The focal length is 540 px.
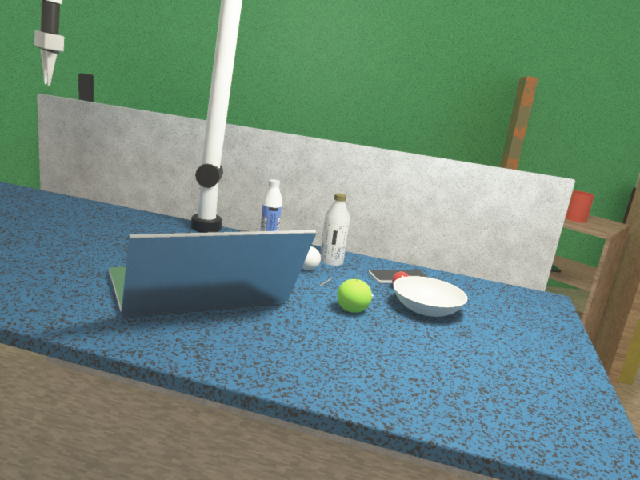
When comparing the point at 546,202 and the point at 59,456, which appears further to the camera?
the point at 59,456

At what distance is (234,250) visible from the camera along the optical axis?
0.964 m

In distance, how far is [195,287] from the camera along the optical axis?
1002 millimetres

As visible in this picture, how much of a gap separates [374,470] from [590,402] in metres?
1.216

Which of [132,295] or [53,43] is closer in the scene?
[132,295]

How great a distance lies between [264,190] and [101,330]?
1.013 meters

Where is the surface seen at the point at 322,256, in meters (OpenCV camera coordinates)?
(0.007, 0.042, 1.399)

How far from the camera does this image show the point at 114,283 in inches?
43.40

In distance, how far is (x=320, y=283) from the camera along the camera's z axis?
4.162 ft

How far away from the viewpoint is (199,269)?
0.968 meters

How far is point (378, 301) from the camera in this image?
1.214 m

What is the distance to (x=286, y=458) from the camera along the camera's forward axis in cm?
196.7

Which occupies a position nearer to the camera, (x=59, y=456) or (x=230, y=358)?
(x=230, y=358)

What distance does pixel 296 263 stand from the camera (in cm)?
105.3

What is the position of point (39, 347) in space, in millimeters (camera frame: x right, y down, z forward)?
(-466, 179, 900)

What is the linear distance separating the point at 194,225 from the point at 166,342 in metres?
0.625

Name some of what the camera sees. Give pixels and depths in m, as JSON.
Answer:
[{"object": "bottle", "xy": [335, 232], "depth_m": 1.366}, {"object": "bowl", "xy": [429, 295], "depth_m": 1.253}, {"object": "laptop", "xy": [208, 271], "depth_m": 0.981}]

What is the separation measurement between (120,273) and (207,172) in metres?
0.417
